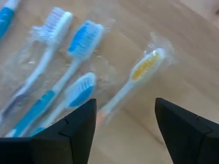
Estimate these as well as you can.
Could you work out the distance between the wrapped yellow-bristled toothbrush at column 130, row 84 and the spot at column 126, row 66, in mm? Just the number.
15

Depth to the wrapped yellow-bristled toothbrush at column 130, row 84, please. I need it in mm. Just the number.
121

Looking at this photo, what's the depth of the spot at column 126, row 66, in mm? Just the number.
121

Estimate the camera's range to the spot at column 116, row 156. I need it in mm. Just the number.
132

